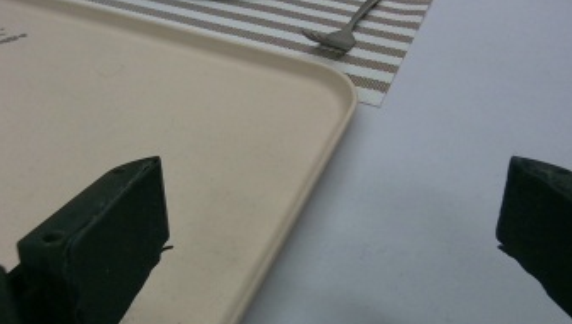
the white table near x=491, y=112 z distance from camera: 21.0cm
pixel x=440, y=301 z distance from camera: 13.5cm
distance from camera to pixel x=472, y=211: 16.3cm
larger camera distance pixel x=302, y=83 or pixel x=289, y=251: pixel x=302, y=83
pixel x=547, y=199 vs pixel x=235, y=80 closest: pixel x=547, y=199
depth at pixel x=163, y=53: 25.0cm
